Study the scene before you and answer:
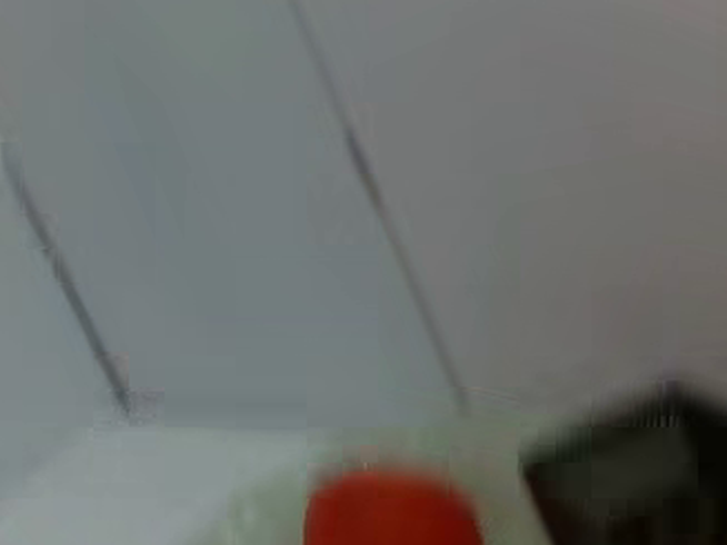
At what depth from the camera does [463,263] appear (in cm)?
73.8

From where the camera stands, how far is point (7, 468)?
3.415 feet

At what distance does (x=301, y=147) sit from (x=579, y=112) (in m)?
0.200

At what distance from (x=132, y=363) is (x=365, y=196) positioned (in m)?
0.359

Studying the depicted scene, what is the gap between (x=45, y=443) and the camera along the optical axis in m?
1.061

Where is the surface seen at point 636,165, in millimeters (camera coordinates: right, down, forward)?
(124, -49, 628)

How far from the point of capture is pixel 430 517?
0.634m

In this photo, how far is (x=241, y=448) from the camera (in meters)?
0.948

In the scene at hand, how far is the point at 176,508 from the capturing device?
0.889 m

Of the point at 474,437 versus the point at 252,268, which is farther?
the point at 252,268

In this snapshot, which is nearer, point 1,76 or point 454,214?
point 454,214

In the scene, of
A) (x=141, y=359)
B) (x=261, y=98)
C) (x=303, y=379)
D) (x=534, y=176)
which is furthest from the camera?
(x=141, y=359)

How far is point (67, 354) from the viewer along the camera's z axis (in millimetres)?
1071

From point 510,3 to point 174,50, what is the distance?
260mm

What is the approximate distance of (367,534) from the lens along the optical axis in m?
0.634

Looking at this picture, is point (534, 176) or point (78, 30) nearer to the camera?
point (534, 176)

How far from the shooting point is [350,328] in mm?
837

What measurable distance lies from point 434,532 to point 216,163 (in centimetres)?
31.1

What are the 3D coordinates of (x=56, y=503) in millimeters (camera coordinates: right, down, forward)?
(-224, 170, 975)

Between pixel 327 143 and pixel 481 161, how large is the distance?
108 mm

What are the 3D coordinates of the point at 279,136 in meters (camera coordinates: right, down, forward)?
(-0.049, -0.080, 0.788)

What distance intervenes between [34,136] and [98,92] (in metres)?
0.109

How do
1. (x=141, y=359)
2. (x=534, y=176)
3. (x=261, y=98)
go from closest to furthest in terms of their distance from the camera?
(x=534, y=176) → (x=261, y=98) → (x=141, y=359)
